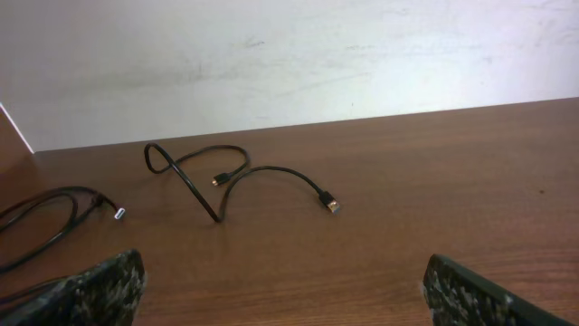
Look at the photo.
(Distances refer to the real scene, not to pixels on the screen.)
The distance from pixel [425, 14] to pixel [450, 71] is 0.123 metres.
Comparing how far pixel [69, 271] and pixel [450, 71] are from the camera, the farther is pixel [450, 71].
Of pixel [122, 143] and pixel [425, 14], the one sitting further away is pixel [122, 143].
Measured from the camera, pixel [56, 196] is 0.469 metres away.
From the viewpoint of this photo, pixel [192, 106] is 0.596 metres away.
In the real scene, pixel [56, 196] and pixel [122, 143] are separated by 0.190 metres, point to point.
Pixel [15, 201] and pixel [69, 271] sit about 0.244 metres from each other.
